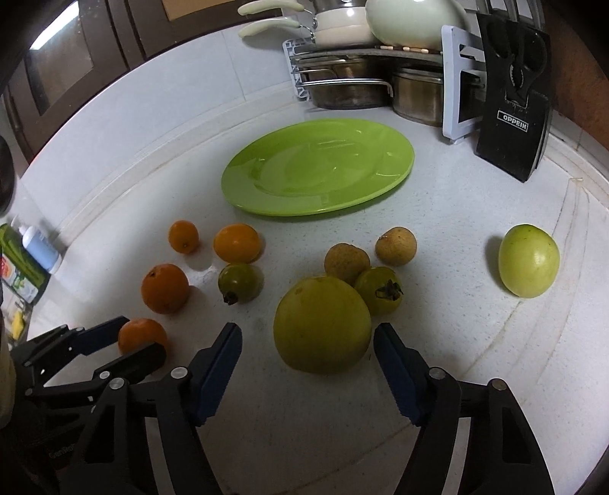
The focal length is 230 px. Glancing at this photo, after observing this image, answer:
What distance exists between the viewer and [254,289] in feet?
0.519

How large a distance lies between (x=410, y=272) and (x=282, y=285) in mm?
92

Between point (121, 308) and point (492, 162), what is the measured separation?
47.1 centimetres

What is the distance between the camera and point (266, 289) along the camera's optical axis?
169 millimetres

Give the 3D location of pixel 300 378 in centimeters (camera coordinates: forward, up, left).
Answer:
(12.5, -6.8, 0.4)

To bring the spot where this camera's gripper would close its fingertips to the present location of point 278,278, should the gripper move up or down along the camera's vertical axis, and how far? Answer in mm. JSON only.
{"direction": "up", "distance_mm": 24}

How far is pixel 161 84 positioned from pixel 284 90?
0.950 ft

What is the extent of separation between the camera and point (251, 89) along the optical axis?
0.429 m

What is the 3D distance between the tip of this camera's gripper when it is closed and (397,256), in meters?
0.071

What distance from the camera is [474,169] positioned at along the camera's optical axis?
0.211 m

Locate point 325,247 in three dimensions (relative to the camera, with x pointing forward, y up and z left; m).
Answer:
(0.182, 0.011, -0.014)

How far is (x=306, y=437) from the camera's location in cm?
10.3

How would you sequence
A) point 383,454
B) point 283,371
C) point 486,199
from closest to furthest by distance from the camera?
point 383,454, point 283,371, point 486,199

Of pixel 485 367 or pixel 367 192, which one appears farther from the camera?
pixel 367 192

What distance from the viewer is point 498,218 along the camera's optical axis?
0.163 meters

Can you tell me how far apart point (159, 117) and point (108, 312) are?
0.420 m

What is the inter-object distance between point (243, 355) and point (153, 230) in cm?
22.4

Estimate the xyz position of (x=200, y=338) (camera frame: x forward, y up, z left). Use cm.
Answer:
(15.4, -5.7, 7.9)

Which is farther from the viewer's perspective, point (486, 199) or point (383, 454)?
point (486, 199)

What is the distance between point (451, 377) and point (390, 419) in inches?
2.26

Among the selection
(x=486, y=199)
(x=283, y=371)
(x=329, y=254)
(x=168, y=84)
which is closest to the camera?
(x=283, y=371)

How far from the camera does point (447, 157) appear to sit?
0.234 m

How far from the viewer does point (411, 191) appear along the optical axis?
0.669 feet

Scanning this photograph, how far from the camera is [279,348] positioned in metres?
0.105

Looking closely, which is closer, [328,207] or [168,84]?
[328,207]

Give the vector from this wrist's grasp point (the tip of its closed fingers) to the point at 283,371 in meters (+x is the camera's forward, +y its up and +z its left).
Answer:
(0.001, -0.030, 0.016)

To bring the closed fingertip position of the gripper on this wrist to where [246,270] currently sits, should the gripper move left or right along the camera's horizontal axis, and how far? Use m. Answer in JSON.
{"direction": "left", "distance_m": 0.043}
